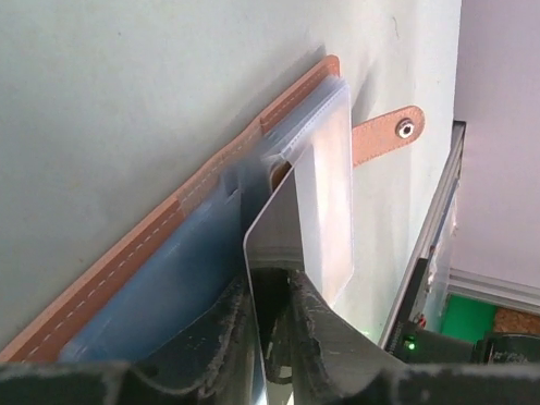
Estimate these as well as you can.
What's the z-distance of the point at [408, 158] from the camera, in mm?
348
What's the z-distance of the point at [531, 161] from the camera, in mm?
582
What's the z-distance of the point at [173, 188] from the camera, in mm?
115
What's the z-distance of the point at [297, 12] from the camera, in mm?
156
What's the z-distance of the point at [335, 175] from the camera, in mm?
172
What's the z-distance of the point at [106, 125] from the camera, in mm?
93
